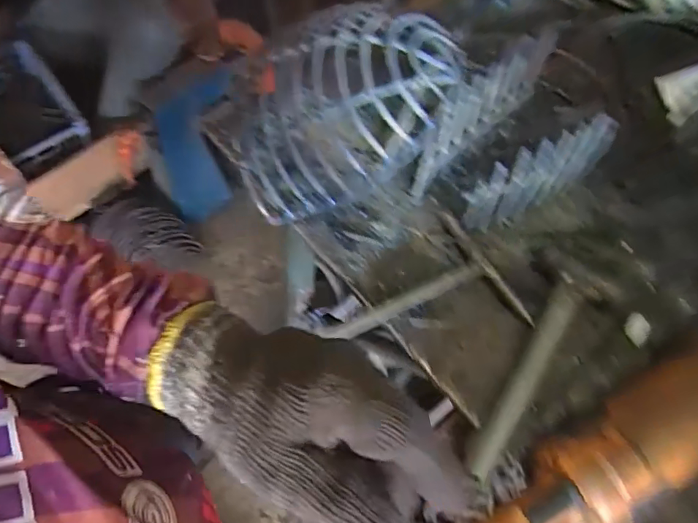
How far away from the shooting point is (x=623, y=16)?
0.63 metres

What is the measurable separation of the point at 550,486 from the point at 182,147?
125.2 centimetres

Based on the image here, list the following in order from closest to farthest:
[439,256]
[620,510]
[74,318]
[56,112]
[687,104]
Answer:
[74,318] → [620,510] → [439,256] → [687,104] → [56,112]

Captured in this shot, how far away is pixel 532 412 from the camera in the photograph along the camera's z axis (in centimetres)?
40.9

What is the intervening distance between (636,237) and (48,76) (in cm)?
156.4

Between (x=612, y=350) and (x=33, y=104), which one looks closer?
(x=612, y=350)

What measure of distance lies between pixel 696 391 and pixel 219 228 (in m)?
1.31

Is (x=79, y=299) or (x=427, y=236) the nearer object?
(x=79, y=299)

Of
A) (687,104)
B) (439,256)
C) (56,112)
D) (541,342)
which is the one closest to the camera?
(541,342)

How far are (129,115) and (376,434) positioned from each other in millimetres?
1273

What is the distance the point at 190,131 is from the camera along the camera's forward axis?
1.28m

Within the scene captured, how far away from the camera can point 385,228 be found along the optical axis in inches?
18.86

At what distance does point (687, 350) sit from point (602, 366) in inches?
2.40

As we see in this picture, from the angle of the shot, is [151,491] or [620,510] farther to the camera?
[620,510]

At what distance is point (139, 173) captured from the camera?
56.78 inches

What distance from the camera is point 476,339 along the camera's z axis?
428 millimetres

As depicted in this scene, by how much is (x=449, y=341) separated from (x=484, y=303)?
0.05 meters

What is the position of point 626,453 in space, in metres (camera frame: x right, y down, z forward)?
(0.175, 0.122, 0.330)

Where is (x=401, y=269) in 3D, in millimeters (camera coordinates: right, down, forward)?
(47, 7, 455)

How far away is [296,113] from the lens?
523 mm

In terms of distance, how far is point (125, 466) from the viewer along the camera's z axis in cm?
27.3

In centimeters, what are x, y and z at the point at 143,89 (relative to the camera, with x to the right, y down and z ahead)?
(-53.2, -44.6, 124.2)

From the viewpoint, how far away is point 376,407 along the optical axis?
0.24 meters
